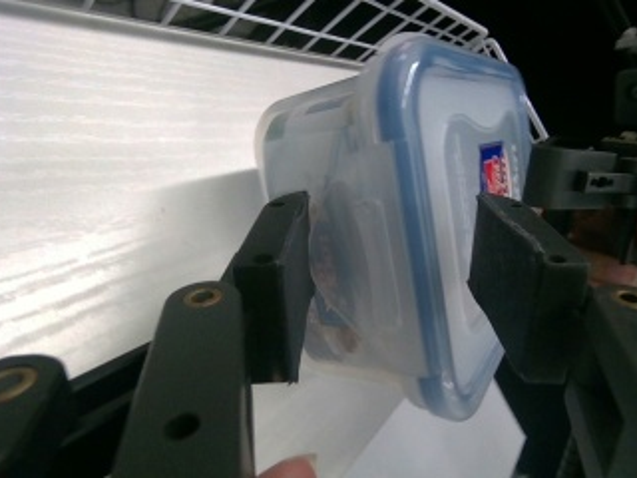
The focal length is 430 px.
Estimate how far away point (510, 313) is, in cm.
9.2
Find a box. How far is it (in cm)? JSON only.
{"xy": [403, 138], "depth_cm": 10.7}
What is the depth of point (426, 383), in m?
0.130
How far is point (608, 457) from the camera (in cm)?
6.6
